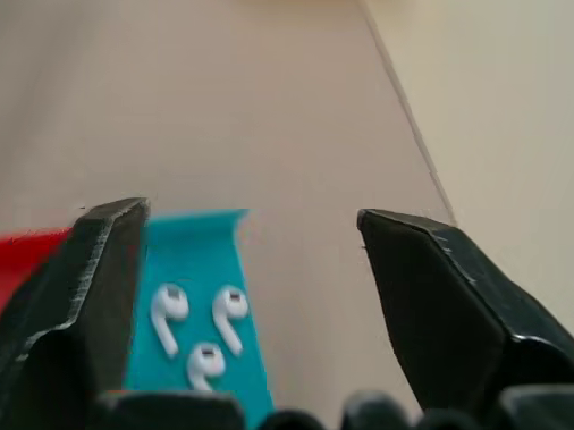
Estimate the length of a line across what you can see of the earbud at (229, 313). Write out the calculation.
Real span ≈ 2.5 cm
Endpoints: (225, 342), (233, 287)
Apparent span = √((233 - 225)² + (342 - 287)²) = 56 px
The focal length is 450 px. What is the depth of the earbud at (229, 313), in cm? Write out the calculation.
Distance = focal length × real span / apparent span = 450 × 2.5 / 56 = 20.1 cm
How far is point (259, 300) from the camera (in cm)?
21.5
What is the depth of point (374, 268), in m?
0.10
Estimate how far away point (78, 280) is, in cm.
6.3
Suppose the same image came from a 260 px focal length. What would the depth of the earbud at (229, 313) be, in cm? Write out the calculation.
Distance = focal length × real span / apparent span = 260 × 2.5 / 56 = 11.6 cm
